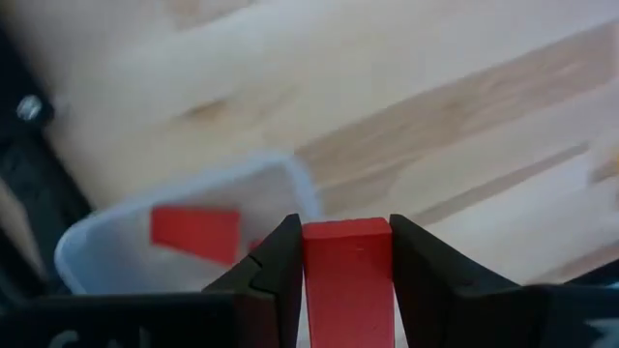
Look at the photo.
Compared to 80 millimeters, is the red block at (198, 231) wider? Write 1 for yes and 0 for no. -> 0
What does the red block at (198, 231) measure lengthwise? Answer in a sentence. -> The maximum extent of the red block at (198, 231) is roughly 61 millimeters.
